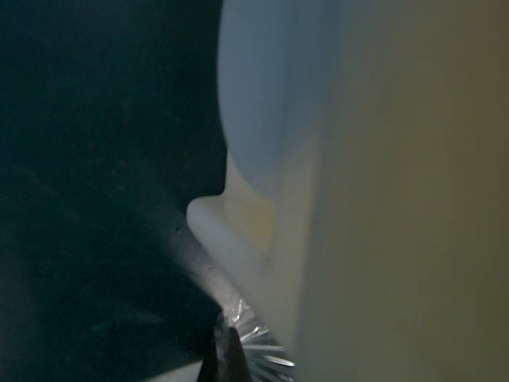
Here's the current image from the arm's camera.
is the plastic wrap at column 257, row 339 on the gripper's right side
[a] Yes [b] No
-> a
